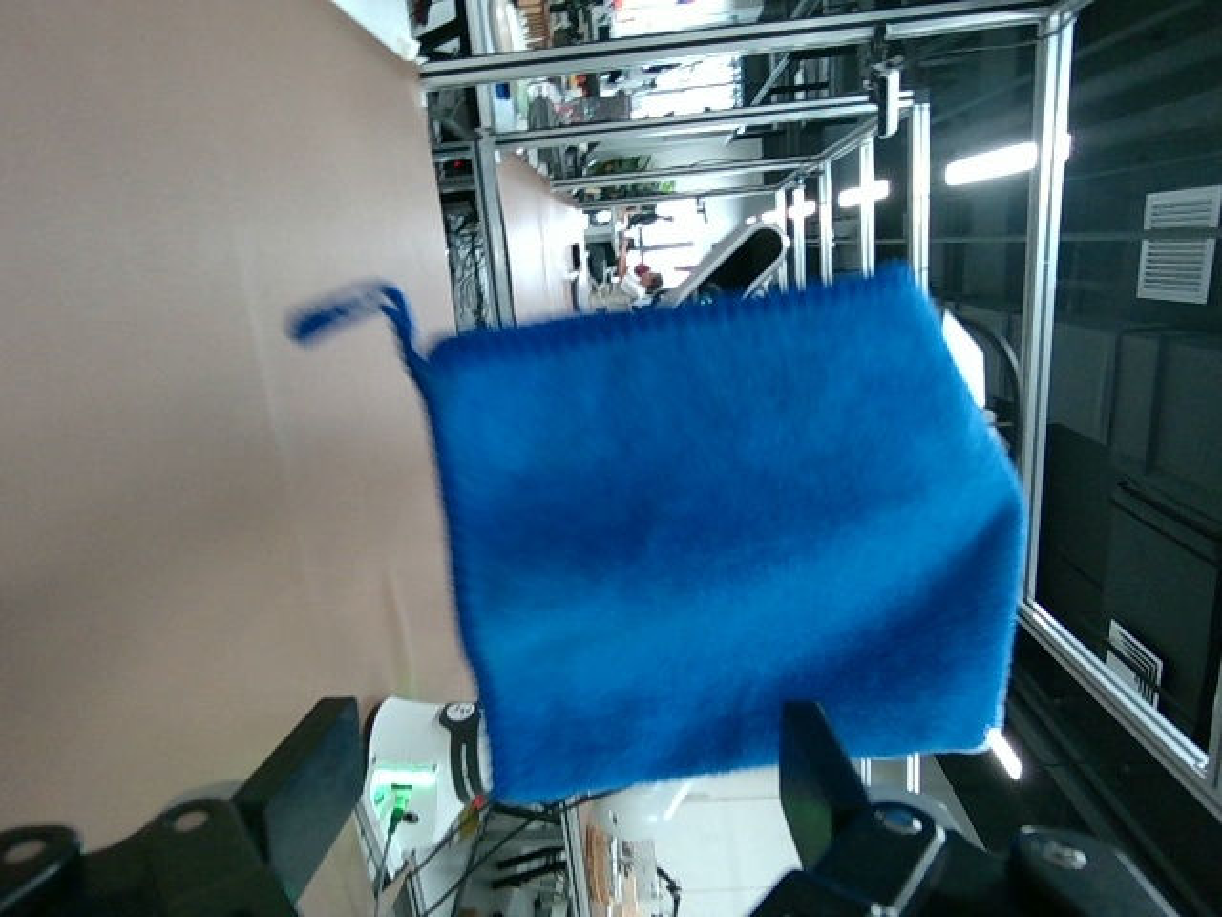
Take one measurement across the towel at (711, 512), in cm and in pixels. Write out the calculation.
Real size ≈ 14.9 cm
Edges: (450, 543), (1013, 477)
Size in pixels = √((1013 - 450)² + (543 - 477)²) = 567 px
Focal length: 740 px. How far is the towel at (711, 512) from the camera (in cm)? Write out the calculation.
Depth = focal length × real size / size in pixels = 740 × 14.9 / 567 = 19.4 cm
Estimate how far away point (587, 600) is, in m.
0.192
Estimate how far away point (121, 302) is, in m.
0.584
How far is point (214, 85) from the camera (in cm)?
74.4
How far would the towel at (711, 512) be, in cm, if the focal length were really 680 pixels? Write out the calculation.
Depth = focal length × real size / size in pixels = 680 × 14.9 / 567 = 17.9 cm
